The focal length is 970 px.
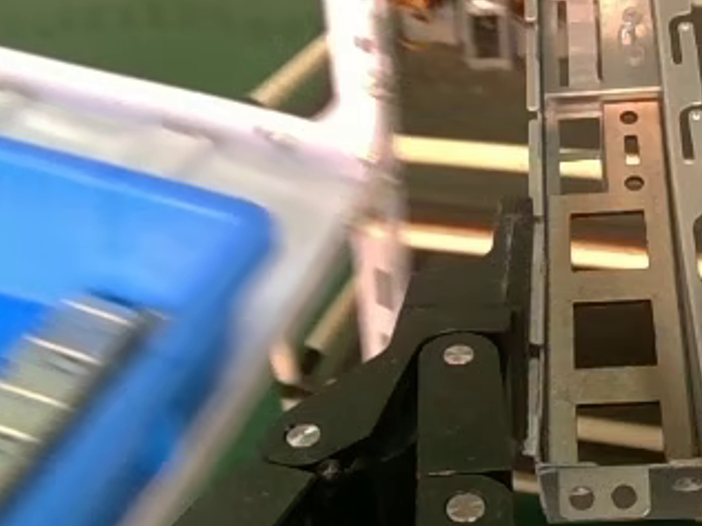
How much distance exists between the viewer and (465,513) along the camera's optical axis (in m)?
0.095

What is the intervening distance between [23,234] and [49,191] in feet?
0.086

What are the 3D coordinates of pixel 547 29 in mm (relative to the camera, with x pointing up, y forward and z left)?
(47, 191, -40)

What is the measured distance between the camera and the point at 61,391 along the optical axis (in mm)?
380

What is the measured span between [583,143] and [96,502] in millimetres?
189

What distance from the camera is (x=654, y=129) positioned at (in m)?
0.172

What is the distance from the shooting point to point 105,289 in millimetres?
444

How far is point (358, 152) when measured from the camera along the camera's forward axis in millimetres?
537

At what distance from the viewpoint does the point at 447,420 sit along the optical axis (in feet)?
0.356

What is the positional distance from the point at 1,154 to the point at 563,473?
344mm

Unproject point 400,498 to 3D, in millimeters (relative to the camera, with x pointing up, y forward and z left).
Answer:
(-28, 119, -6)

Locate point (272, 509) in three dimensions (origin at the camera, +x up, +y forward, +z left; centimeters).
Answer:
(-2.4, 10.1, 0.7)

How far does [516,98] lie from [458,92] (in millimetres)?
80

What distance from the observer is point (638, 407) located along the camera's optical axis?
0.150 metres

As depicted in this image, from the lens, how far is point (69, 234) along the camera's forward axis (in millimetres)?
440

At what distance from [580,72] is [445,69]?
118.5 cm

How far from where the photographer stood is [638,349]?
0.518 ft
